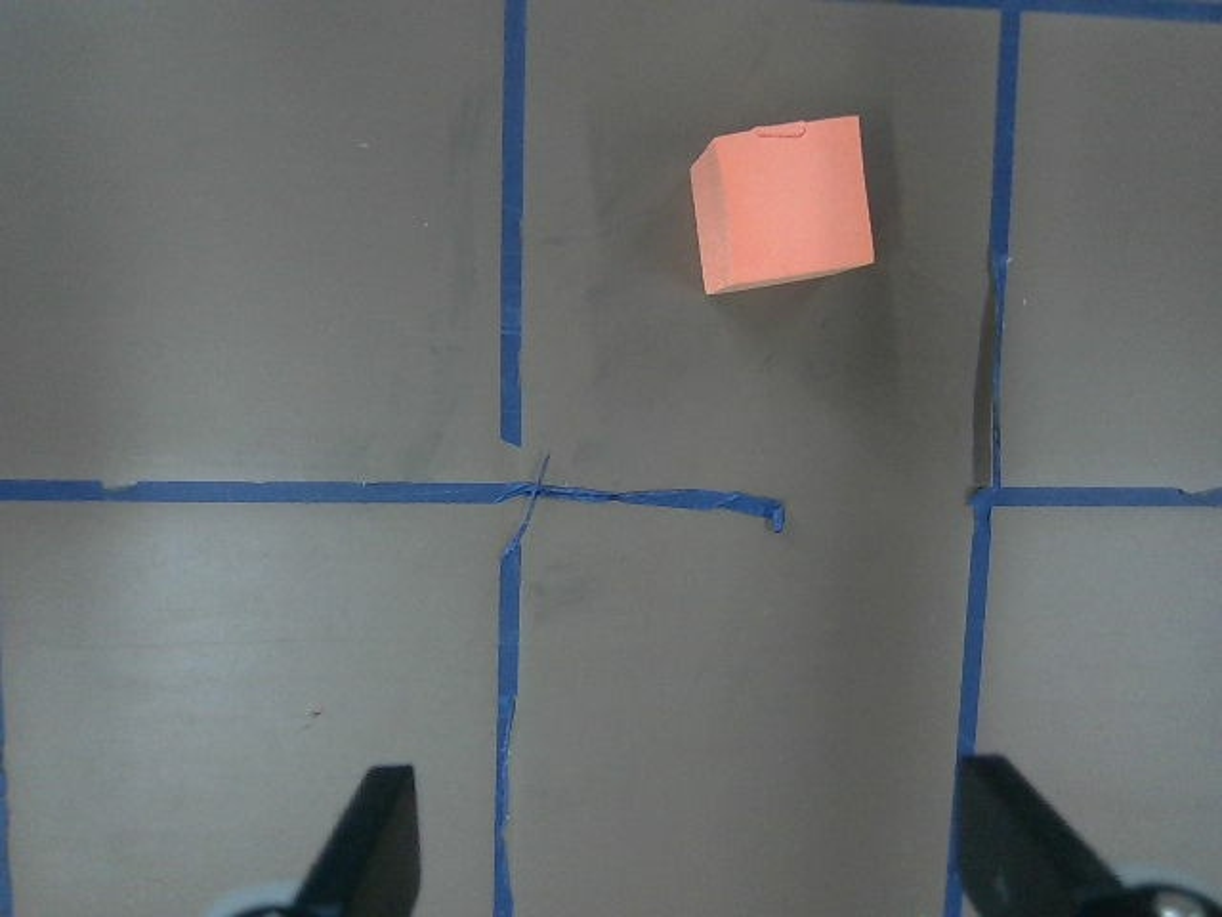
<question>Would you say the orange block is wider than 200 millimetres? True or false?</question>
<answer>False.</answer>
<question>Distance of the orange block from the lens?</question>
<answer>Approximately 369 millimetres.</answer>
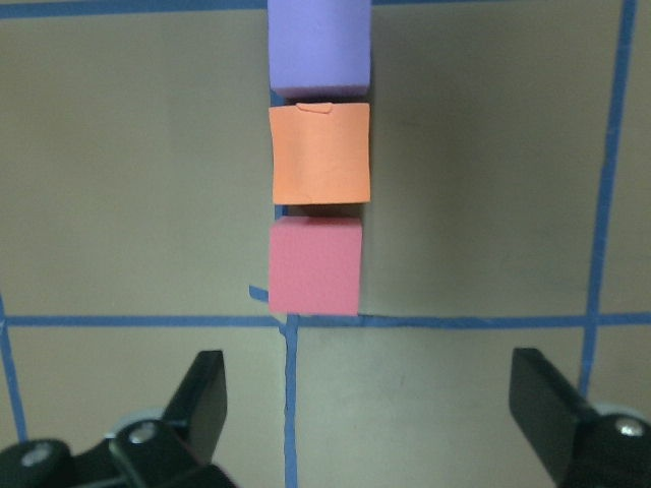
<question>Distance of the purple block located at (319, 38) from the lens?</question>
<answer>Approximately 276 millimetres.</answer>
